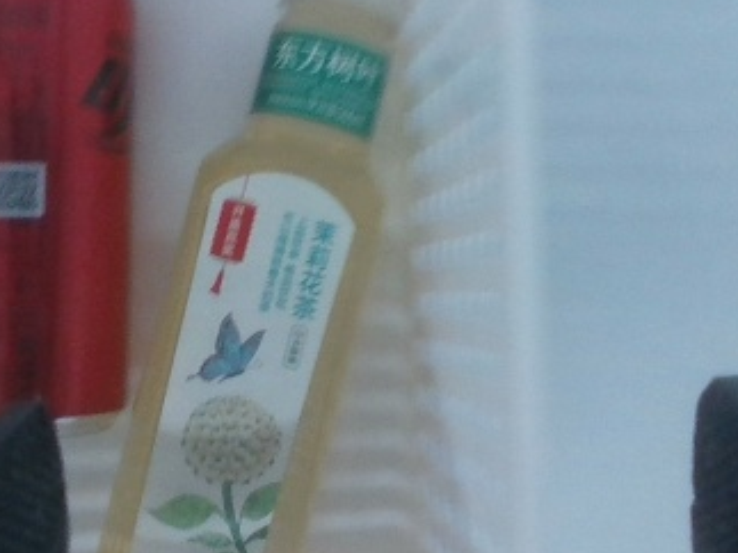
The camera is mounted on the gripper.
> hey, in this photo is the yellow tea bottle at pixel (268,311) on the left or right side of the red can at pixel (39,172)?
right
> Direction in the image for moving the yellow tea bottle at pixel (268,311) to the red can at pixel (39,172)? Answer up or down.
up
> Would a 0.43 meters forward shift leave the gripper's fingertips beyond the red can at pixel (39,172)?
yes
